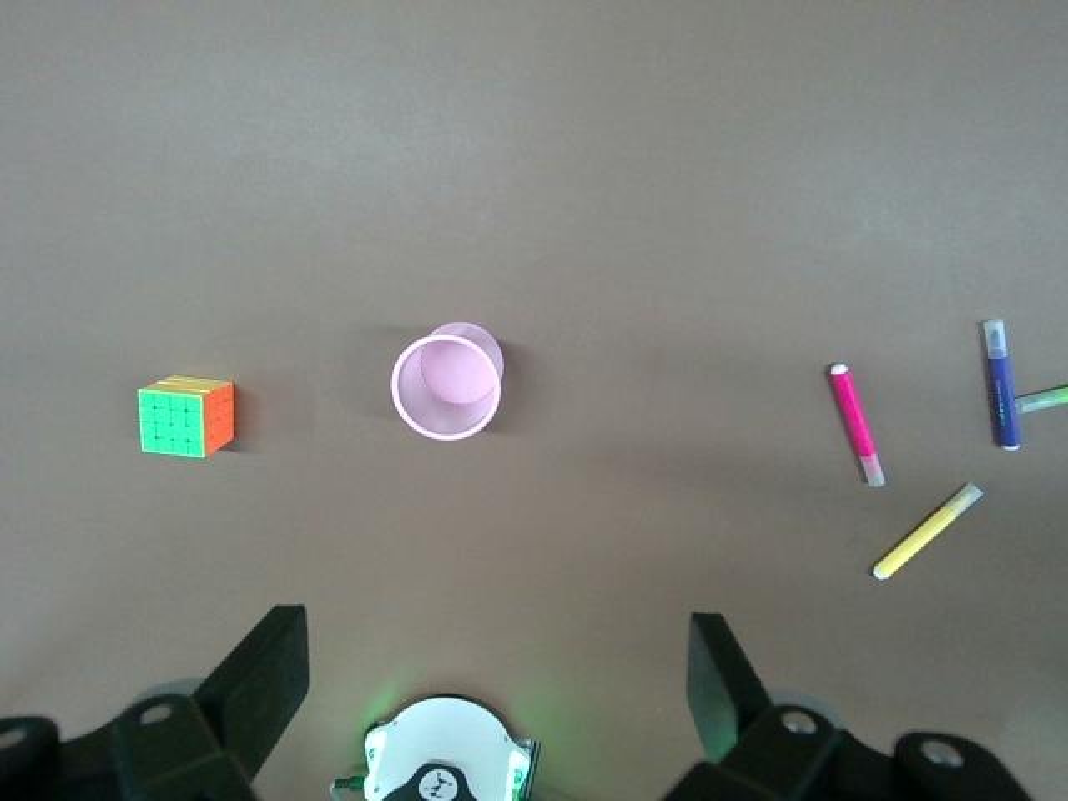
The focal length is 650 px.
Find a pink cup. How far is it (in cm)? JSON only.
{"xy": [446, 374], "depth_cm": 62.3}
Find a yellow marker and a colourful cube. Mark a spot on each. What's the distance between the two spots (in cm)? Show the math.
Yellow marker: pixel (952, 509), depth ≈ 64.6 cm
Colourful cube: pixel (184, 413), depth ≈ 59.1 cm
Difference across the image ≈ 74.8 cm
Depth difference = 64.6 - 59.1 = 5.5 cm
Straight-line distance = √(difference across the image² + depth difference²) = √(74.8² + 5.5²) = 75.0 cm
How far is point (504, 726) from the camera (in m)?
0.736
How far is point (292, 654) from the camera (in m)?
0.144
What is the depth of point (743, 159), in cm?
57.4
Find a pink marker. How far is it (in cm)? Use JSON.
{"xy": [840, 374], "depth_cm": 61.2}
